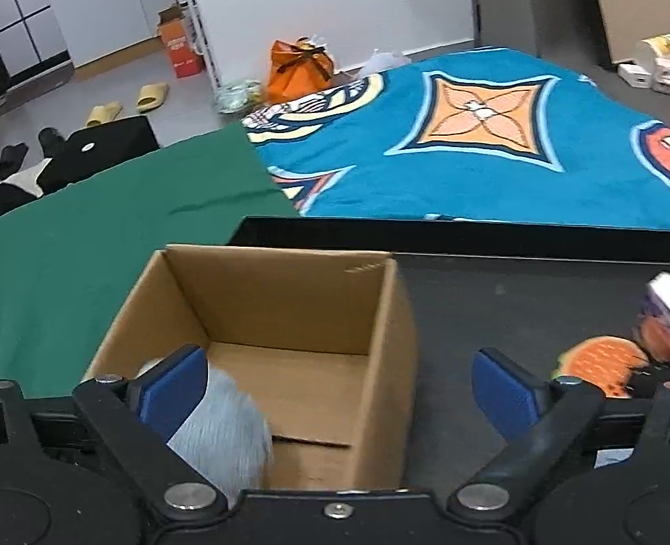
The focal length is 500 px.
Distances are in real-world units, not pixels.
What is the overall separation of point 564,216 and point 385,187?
0.17 metres

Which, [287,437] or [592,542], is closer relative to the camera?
[592,542]

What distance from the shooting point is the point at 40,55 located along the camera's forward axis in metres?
2.52

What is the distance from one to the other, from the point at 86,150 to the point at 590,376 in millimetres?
1254

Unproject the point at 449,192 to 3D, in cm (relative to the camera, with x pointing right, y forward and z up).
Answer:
(10.4, 44.0, 7.1)

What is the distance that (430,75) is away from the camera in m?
0.59

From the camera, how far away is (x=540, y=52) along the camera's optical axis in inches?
25.33

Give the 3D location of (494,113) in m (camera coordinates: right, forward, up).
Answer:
(0.175, 0.508, 0.172)

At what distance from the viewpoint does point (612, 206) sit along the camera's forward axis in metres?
0.38

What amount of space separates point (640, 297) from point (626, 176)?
0.15 meters

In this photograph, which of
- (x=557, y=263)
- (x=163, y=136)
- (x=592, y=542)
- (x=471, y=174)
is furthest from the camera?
(x=163, y=136)

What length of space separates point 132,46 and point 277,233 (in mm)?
2411

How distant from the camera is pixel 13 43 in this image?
2.40 metres

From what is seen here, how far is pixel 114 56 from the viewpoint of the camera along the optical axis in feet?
7.49

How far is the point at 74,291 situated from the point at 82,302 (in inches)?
1.00

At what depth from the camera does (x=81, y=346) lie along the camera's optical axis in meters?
0.40

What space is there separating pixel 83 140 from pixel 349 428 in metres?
1.24

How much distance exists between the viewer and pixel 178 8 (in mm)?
1818

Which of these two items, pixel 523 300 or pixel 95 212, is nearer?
pixel 523 300

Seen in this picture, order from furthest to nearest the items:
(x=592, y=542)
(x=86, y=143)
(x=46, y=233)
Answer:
(x=86, y=143) → (x=46, y=233) → (x=592, y=542)

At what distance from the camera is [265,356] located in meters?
0.34

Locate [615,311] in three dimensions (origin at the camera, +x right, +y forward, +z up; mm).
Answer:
(192, 305, -30)

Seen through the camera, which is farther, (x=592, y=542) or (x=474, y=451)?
(x=474, y=451)
